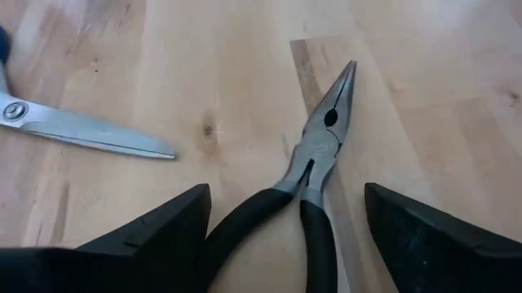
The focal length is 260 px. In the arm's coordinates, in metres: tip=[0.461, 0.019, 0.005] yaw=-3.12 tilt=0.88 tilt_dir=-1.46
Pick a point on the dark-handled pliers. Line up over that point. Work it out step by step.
Dark-handled pliers: at (314, 155)
Going straight down, the gripper lands at: (287, 192)
Offset right in the picture ≈ 0.012 m
Offset up in the picture ≈ 0.017 m
Picture right, in the arm's axes = (cos(yaw), sin(yaw)) = (cos(-3.12), sin(-3.12)) = (-1.000, -0.022)
Picture up, in the arm's axes = (-sin(yaw), cos(yaw)) = (0.022, -1.000)
Move = offset right × picture right + offset up × picture up = 0.012 × (-1.000, -0.022) + 0.017 × (0.022, -1.000) = (-0.012, -0.017) m
Target = tip + move = (0.461, 0.019) + (-0.012, -0.017) = (0.449, 0.002) m
Length of the move = √((-0.012)² + (-0.017)²) = 0.021 m
Lined up to begin with (within 0.02 m)? 0.021 ≥ 0.02, so no
